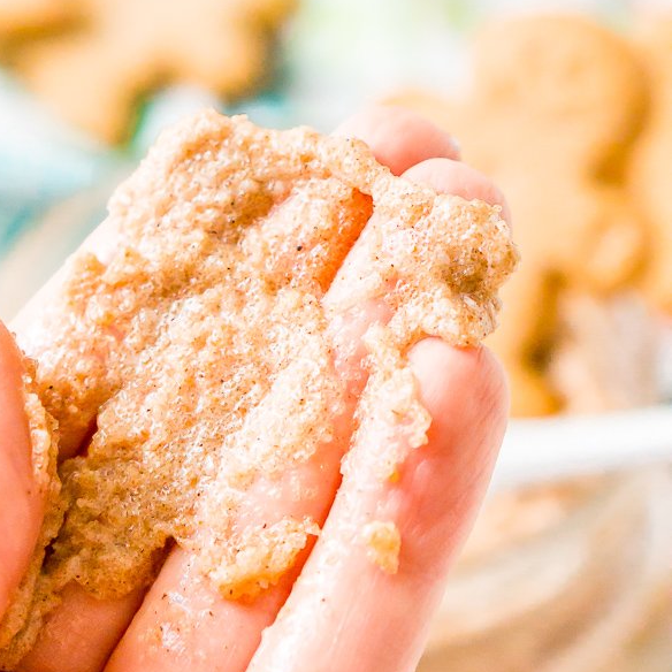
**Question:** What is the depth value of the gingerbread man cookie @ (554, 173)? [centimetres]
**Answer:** 38.4 cm

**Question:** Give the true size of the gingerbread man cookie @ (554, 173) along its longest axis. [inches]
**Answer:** 3.0 in

